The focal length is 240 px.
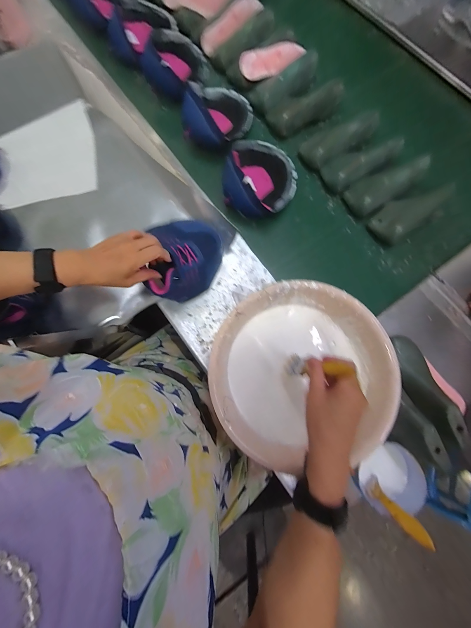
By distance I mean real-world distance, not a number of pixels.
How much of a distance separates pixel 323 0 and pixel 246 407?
1331mm

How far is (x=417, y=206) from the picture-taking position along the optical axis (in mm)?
582

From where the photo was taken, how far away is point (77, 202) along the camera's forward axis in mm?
614

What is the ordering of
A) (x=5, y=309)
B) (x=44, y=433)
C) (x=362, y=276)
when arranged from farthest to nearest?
(x=362, y=276), (x=5, y=309), (x=44, y=433)

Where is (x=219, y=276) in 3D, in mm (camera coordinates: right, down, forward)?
(-38, -89, 557)

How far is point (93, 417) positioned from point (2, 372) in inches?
3.26

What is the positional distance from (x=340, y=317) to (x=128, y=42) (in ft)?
3.461

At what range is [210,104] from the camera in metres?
0.668

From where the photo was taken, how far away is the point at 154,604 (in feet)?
0.554

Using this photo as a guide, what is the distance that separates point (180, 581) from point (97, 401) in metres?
0.165

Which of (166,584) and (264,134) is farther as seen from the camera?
(264,134)

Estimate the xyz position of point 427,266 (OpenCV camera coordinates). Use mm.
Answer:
(462, -115, 566)

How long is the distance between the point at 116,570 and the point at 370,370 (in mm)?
431

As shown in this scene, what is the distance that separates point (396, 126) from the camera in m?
0.666

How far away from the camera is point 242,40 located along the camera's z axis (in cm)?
70.4

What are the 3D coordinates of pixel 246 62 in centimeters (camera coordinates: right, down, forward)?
(2.9, -70.2, 65.7)

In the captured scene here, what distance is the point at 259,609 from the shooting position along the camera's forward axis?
1.012 feet

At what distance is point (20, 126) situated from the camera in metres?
0.618

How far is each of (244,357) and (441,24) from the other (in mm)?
1190

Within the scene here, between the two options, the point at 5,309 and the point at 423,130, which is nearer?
the point at 5,309

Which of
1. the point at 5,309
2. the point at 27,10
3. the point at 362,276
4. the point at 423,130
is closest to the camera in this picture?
the point at 5,309

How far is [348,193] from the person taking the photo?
24.65 inches
